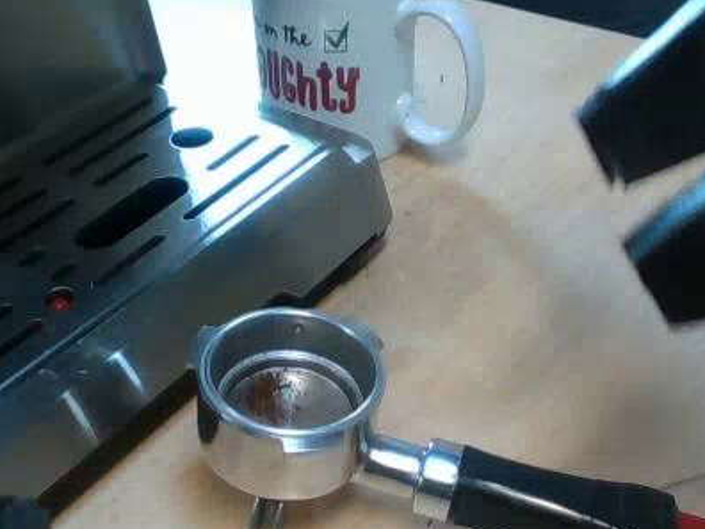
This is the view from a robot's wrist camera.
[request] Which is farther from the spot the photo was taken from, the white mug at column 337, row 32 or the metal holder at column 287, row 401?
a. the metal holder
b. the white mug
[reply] b
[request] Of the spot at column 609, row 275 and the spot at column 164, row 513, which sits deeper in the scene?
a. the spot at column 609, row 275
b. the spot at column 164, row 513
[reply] a
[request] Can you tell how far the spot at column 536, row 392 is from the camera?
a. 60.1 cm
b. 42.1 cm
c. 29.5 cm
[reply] b
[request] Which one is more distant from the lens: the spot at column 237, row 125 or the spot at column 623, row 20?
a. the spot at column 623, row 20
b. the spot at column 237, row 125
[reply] a
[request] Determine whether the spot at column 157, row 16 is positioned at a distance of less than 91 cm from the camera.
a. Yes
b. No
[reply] a
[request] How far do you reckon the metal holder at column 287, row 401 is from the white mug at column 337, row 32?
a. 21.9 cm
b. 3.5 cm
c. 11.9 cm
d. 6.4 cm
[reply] a
